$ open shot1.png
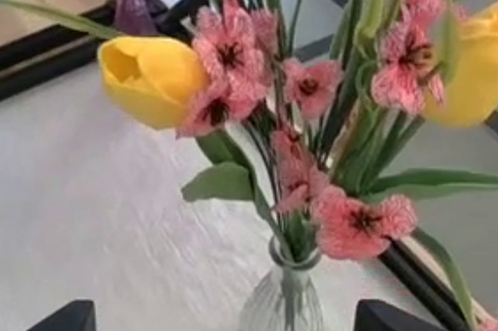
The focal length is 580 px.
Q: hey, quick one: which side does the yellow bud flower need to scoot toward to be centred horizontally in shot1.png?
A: right
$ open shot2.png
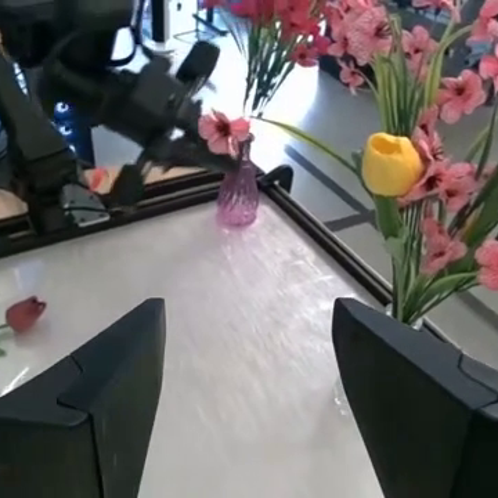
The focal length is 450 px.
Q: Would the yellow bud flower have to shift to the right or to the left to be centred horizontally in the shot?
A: left
